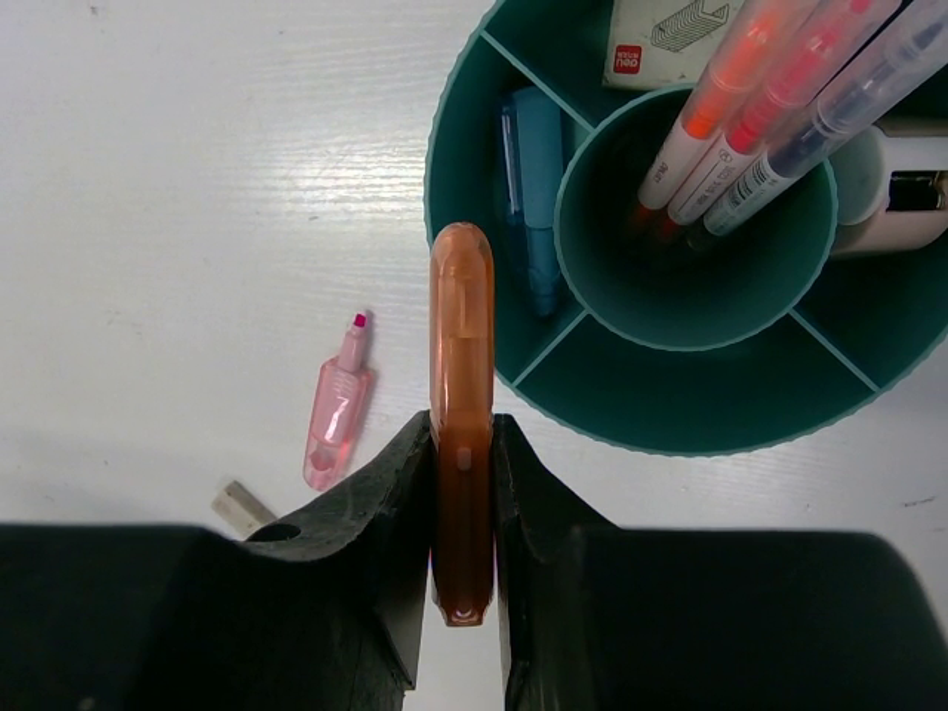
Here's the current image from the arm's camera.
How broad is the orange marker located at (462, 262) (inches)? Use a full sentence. The orange marker located at (462, 262) has a width of 0.5 inches.
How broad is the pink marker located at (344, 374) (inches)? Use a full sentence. The pink marker located at (344, 374) has a width of 1.0 inches.
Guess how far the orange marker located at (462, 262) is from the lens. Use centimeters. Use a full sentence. The camera sees the orange marker located at (462, 262) at a depth of 11.5 centimeters.
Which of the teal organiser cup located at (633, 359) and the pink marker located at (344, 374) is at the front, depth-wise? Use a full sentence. Looking at the teal organiser cup located at (633, 359) and the pink marker located at (344, 374), what sits nearer the lens is the teal organiser cup.
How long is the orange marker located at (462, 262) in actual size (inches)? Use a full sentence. The estimate for the length of the orange marker located at (462, 262) is 3.2 inches.
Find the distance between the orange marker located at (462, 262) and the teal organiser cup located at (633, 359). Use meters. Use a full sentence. The estimated distance from the teal organiser cup located at (633, 359) to the orange marker located at (462, 262) is 0.140 meters.
